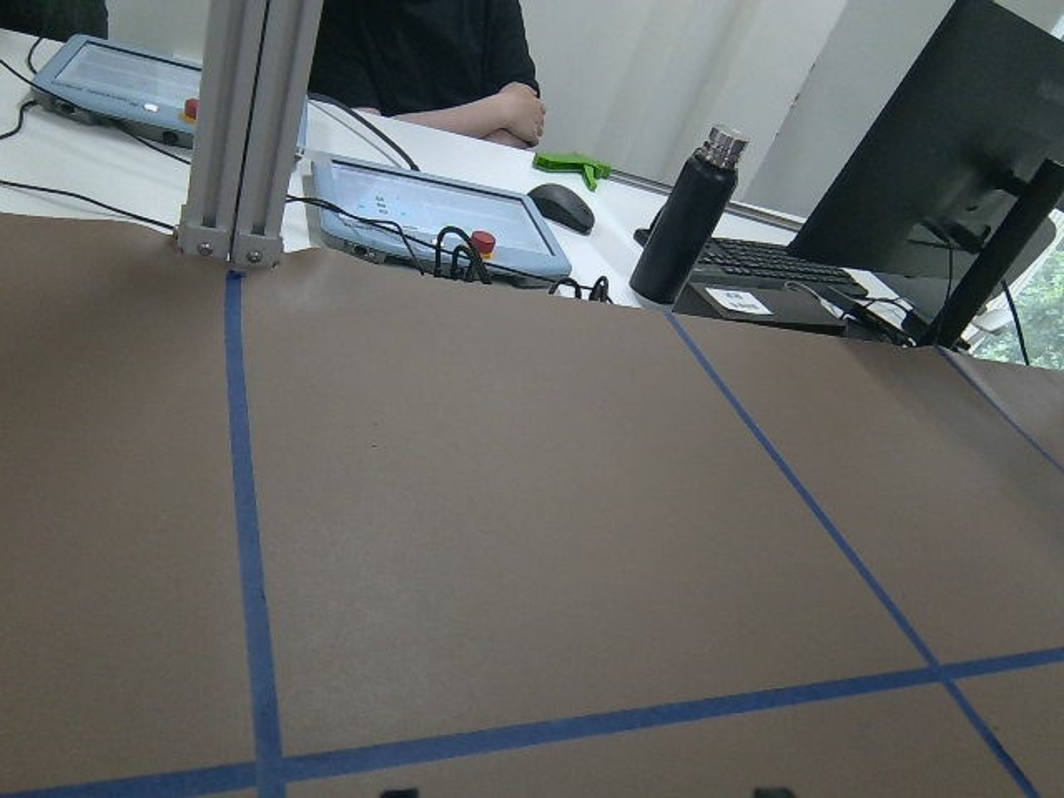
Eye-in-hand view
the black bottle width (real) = 6.7 cm
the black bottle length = 22.7 cm
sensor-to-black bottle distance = 96.4 cm
